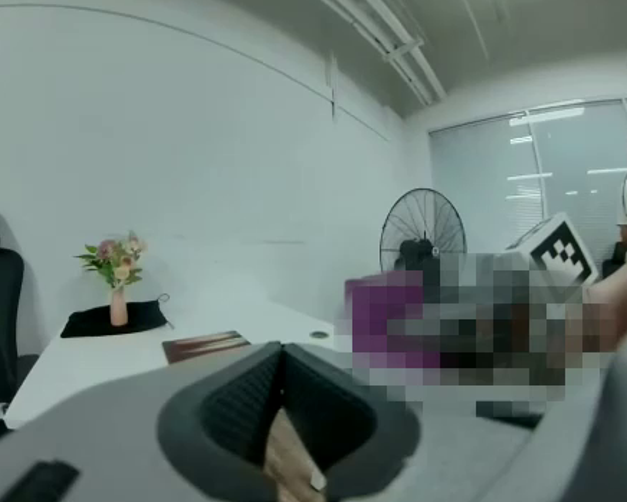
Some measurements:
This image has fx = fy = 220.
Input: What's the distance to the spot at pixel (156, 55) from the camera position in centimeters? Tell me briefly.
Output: 63.3 cm or so.
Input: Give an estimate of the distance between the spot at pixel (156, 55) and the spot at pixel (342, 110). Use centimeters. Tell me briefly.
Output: Looks like 142.4 cm.
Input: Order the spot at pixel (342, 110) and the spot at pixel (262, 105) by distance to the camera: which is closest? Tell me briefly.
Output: That would be the spot at pixel (262, 105).
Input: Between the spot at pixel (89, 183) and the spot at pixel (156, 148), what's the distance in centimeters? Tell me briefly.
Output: I get 30.6 cm.
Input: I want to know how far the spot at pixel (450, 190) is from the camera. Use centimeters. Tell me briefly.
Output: 221.3 cm.
